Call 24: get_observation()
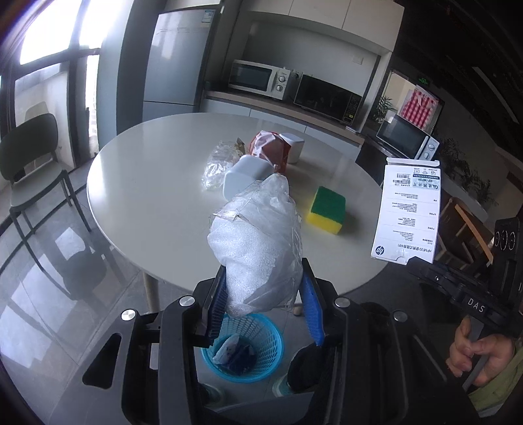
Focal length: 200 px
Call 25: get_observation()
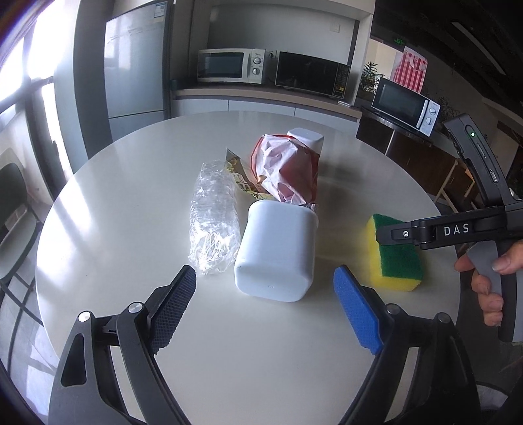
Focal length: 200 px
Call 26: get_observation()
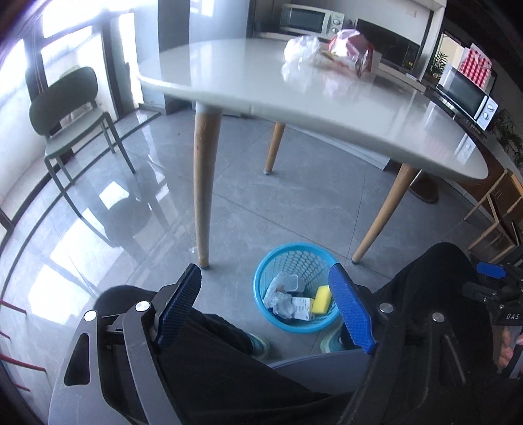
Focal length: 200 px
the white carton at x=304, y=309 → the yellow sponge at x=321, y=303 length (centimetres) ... 5.7
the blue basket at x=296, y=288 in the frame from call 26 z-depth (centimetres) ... 67.6
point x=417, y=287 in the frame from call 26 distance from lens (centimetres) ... 30.0
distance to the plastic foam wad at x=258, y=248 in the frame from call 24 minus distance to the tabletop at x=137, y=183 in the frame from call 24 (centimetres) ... -18.2
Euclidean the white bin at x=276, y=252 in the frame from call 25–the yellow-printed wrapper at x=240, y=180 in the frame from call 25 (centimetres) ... 15.1
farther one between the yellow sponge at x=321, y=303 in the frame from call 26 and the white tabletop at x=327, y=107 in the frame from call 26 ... yellow sponge
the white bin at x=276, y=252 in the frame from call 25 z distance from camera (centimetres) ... 12.7
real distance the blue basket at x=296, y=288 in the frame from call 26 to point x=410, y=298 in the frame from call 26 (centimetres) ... 42.8
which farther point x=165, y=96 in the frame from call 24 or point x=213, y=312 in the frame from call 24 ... point x=165, y=96 in the frame from call 24
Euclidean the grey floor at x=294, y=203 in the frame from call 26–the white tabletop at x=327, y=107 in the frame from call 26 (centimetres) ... 90.7
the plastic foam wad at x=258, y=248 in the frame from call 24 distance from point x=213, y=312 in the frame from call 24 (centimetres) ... 3.7
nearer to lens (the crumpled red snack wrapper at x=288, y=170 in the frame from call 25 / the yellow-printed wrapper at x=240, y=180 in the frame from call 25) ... crumpled red snack wrapper
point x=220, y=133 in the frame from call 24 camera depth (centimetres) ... 53.8
